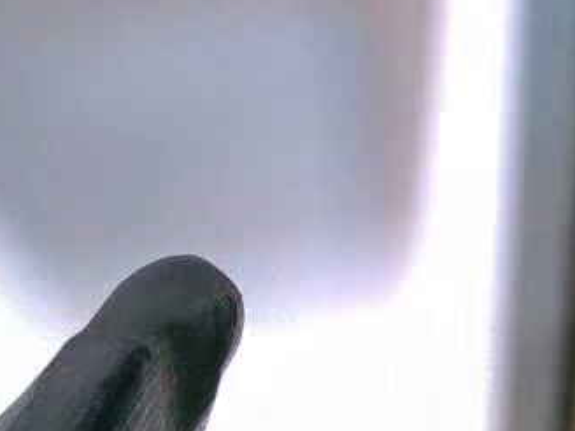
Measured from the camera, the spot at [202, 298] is 3.6 in away.
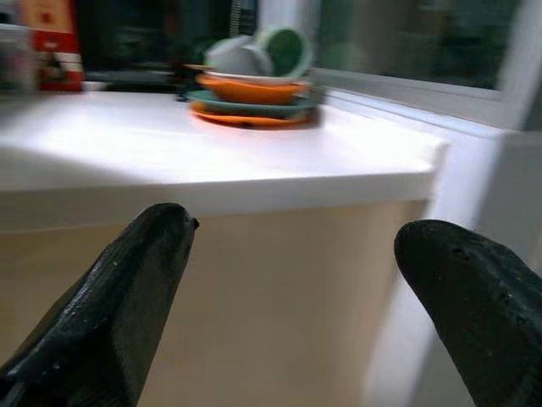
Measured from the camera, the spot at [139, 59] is 35.9 in away.
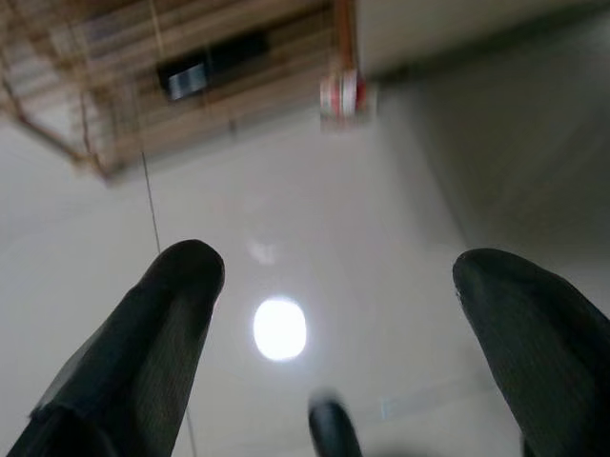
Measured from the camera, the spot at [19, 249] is 35.5 in away.
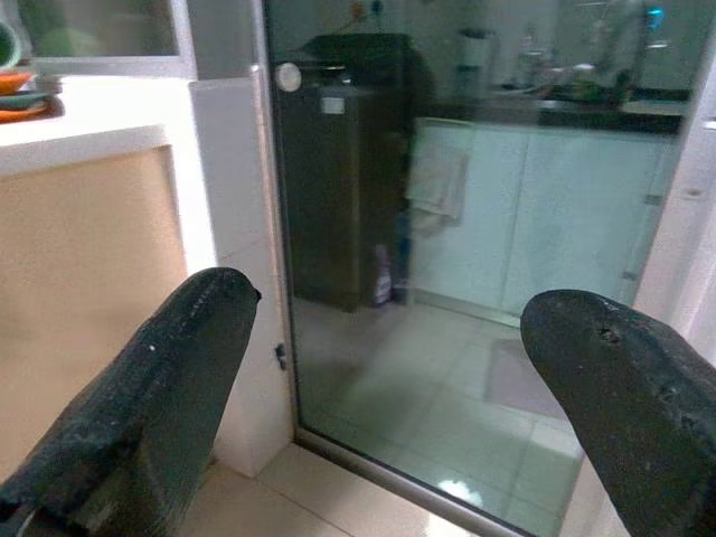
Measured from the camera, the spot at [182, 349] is 2.7 in away.
